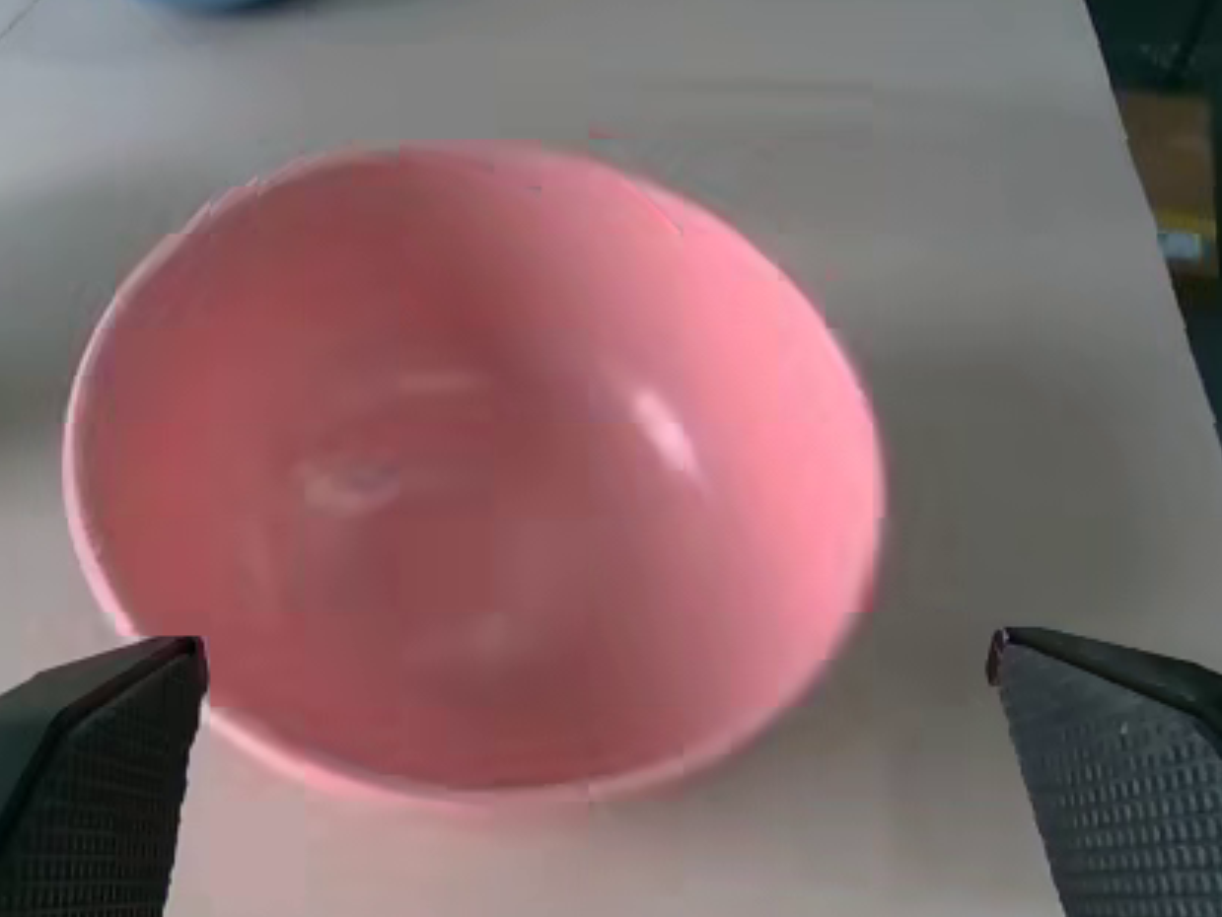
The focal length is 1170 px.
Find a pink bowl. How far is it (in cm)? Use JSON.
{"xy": [468, 462], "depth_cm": 25.6}
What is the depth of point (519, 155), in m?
0.23
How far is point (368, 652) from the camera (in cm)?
23.1
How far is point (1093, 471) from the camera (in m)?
0.25
